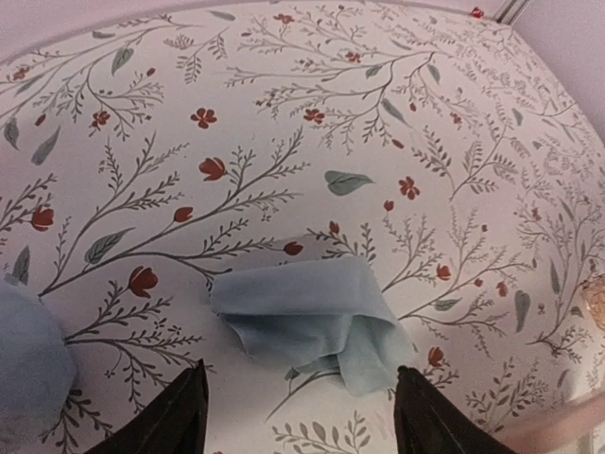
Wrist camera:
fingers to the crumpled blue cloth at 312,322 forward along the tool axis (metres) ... 0.05
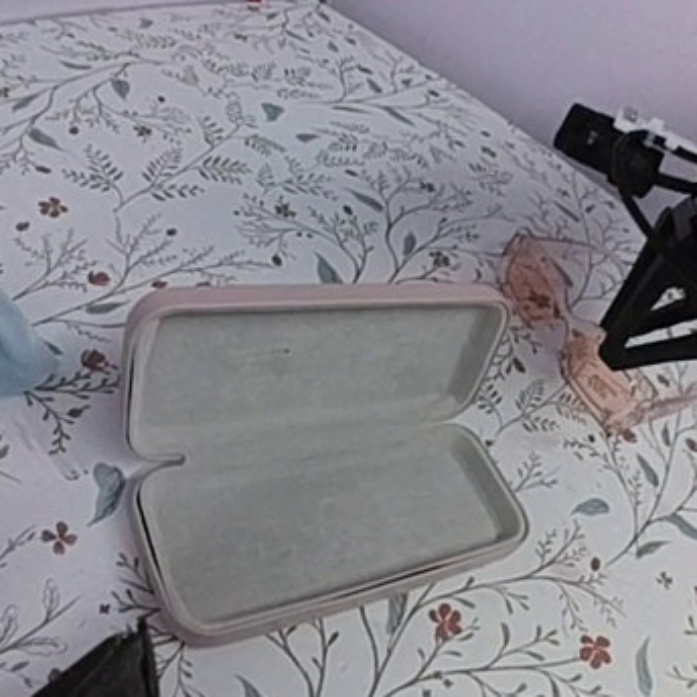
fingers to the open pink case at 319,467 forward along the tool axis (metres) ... 0.17
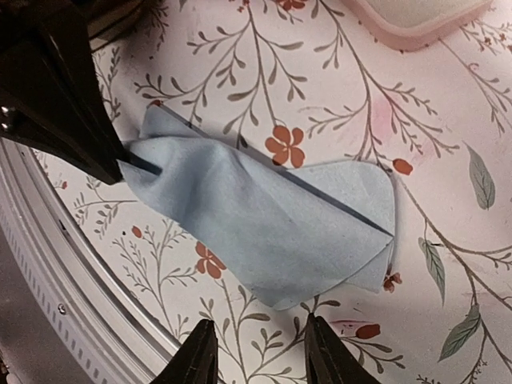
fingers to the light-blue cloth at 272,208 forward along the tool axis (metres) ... 0.03
